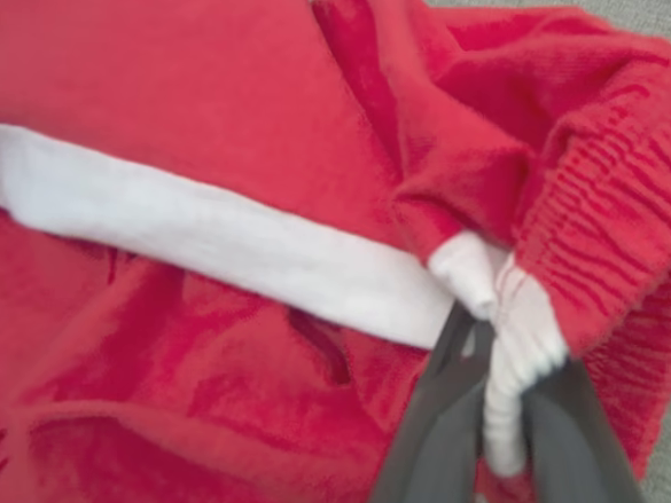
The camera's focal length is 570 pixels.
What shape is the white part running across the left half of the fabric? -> It is a long, fairly straight strip.
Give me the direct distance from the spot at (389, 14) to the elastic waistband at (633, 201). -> 7.2 centimetres
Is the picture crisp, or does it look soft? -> Soft and slightly blurry
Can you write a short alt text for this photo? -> A dark gripper pinches the gathered edge of a red garment with a white stripe.
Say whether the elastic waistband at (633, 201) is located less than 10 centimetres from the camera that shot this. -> yes
